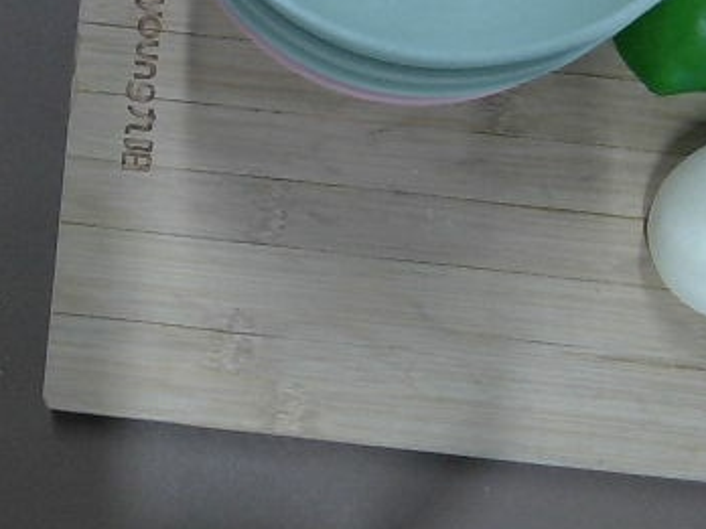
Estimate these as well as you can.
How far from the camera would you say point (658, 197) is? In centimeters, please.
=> 31.2 centimeters.
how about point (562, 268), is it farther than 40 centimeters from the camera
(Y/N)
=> N.
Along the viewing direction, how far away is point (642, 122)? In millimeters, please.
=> 321 millimeters.
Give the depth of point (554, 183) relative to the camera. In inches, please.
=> 12.6 inches.
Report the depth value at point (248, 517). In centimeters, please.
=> 33.1 centimeters.
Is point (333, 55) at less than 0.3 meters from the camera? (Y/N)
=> Y.
